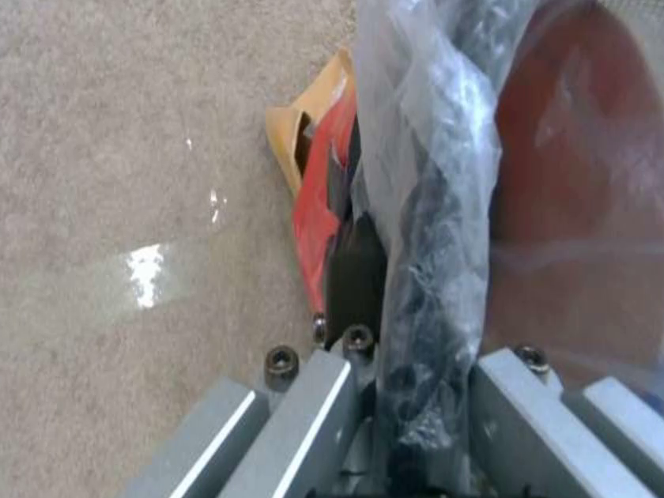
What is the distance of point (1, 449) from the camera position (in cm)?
33.0

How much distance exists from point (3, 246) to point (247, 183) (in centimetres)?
21.3

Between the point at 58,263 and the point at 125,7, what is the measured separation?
19.2 cm

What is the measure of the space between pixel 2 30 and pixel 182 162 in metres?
0.178

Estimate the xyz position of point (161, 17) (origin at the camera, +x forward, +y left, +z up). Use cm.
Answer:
(37.9, 16.8, 17.1)

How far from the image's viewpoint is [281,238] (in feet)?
1.272

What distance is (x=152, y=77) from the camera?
14.70 inches

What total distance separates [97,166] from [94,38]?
9.3cm

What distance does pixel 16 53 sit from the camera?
0.352m

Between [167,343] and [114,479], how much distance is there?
97 mm

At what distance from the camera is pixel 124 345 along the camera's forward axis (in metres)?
0.353

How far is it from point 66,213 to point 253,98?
0.618 feet

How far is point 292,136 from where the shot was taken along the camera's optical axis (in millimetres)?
317

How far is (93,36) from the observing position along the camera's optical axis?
36.5 centimetres

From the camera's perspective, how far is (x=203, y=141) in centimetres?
37.9

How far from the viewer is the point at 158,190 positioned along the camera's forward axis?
368 millimetres

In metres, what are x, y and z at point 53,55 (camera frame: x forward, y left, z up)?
(0.358, 0.258, 0.134)

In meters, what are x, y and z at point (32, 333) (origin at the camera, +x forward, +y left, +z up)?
(0.340, 0.261, -0.056)
